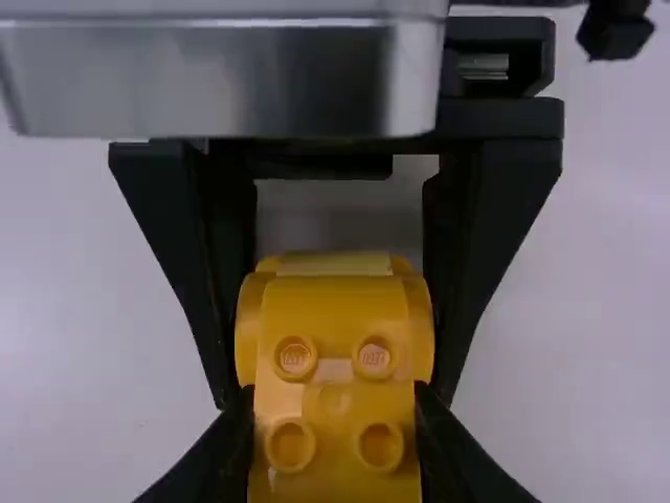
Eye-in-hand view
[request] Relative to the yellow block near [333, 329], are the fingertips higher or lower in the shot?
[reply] Lower
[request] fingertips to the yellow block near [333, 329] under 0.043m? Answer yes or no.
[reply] Yes
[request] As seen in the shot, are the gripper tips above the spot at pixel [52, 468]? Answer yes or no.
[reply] Yes
